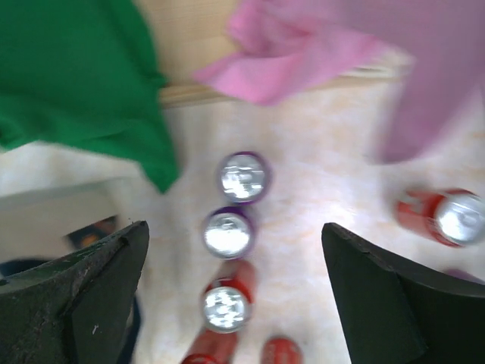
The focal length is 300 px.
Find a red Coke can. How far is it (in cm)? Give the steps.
Location: (228, 297)
Edge pixels: (204, 292), (253, 299)
Size in the image = √((253 - 204)² + (299 - 292)²) = 49 px
Physical size ≈ 6.0 cm
Depth = focal length × physical size / size in the image = 300 × 6.0 / 49 = 36.7 cm
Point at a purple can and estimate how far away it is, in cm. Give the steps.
Location: (229, 229)
Edge pixels: (203, 232), (255, 232)
Size in the image = 255 - 203 = 52 px
Physical size ≈ 6.0 cm
Depth = focal length × physical size / size in the image = 300 × 6.0 / 52 = 34.6 cm
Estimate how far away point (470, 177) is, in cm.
41.6
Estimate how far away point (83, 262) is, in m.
0.090
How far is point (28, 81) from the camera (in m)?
0.251
